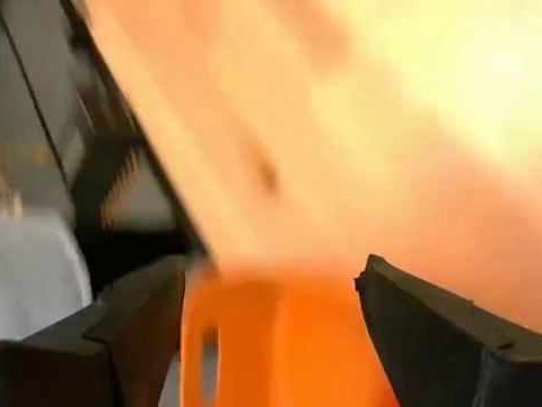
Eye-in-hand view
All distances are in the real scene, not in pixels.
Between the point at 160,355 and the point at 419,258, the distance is 6.4 inches.
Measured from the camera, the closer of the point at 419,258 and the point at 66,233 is the point at 419,258.
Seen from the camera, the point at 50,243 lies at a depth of 22.1 inches.
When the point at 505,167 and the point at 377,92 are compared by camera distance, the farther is the point at 377,92.
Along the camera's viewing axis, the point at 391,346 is 3.5 inches out.
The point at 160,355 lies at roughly 3.1 inches from the camera.
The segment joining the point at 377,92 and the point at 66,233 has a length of 22.1 inches.
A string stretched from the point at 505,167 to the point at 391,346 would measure 5.1 inches.
